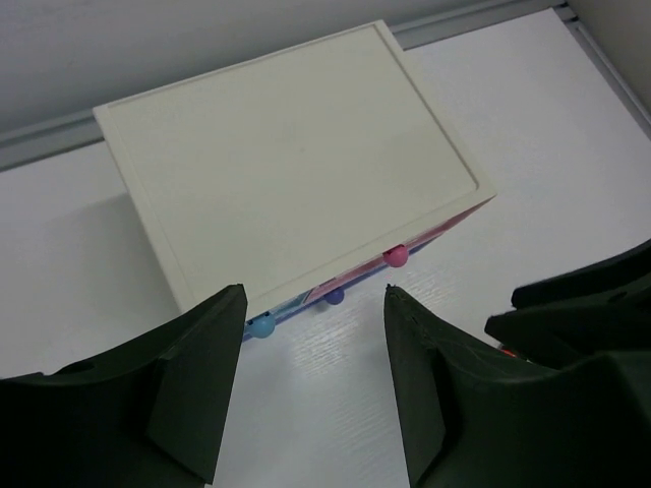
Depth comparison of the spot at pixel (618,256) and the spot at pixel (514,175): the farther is the spot at pixel (514,175).
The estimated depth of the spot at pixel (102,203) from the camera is 40 cm.
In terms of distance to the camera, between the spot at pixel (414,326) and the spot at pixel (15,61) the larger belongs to the spot at pixel (15,61).
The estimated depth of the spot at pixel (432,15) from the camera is 55 cm.
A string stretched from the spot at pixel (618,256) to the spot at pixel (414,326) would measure 19 cm.
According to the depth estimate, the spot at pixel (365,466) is 37 cm from the camera.
